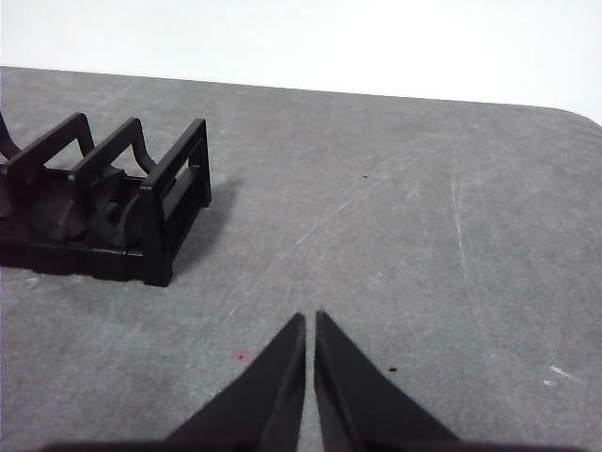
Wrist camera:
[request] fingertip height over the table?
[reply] The tips are 11.4cm up.
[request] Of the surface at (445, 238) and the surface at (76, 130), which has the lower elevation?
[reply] It's the surface at (445, 238).
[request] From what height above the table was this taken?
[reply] It's 20.7cm up.
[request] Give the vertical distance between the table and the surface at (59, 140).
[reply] Its height is 6.8cm.
